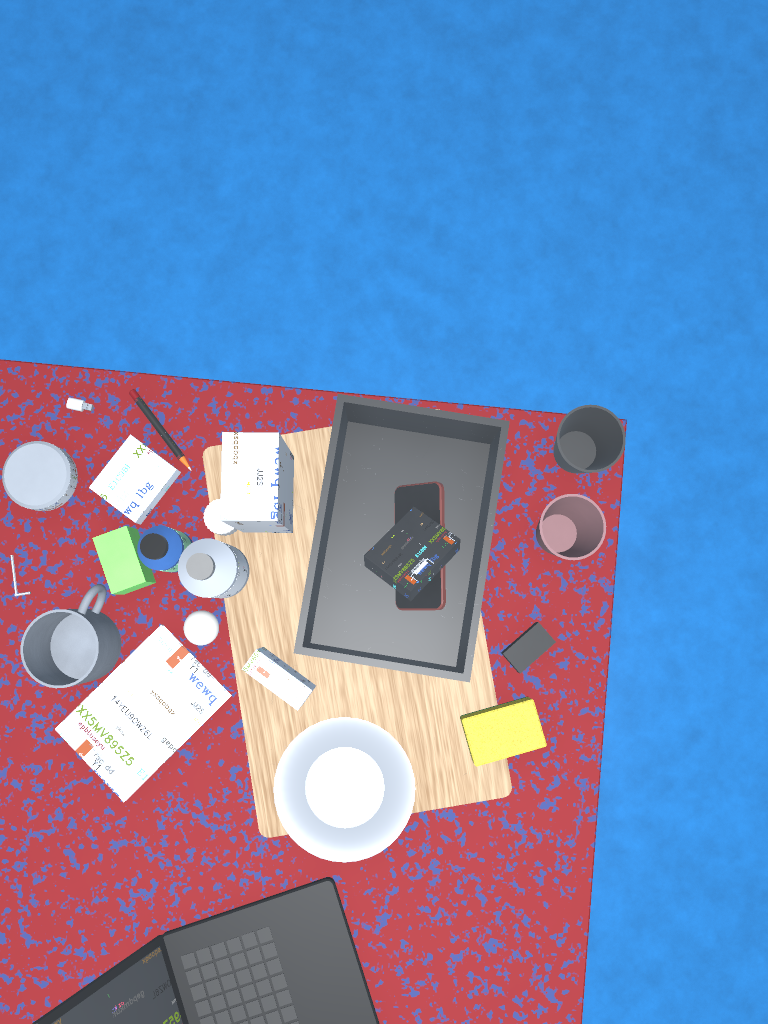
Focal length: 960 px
camera-to-block at (528,647) distance	117 centimeters
camera-to-plate at (344,789) distance	117 centimeters
camera-nearest of the surface at (627,463) and the book at (143,712)	the book at (143,712)
the box at (279,677) camera range	112 centimeters
